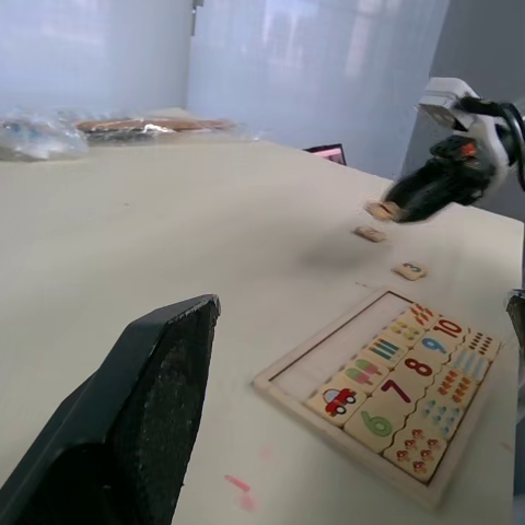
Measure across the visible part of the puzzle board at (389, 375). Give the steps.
Actual span ≈ 12.9 cm
Edge pixels: (321, 330), (471, 430)
Apparent span = √((471 − 321)² + (430 − 330)²) = 180 px
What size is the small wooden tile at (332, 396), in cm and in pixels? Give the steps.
Actual span ≈ 2.7 cm
Edge pixels: (322, 386), (351, 414)
Apparent span = √((351 − 322)² + (414 − 386)²) = 40 px
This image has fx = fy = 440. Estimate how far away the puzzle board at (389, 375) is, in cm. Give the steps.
Depth = focal length × actual span / apparent span = 440 × 12.9 / 180 = 31.5 cm
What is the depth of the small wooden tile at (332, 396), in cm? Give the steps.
Depth = focal length × actual span / apparent span = 440 × 2.7 / 40 = 29.7 cm
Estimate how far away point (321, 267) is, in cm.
45.1
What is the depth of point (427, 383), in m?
0.310
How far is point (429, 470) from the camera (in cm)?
24.4
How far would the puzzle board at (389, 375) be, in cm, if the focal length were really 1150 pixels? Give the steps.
Depth = focal length × actual span / apparent span = 1150 × 12.9 / 180 = 82.4 cm
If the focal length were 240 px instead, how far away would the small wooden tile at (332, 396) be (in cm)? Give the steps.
Depth = focal length × actual span / apparent span = 240 × 2.7 / 40 = 16.2 cm
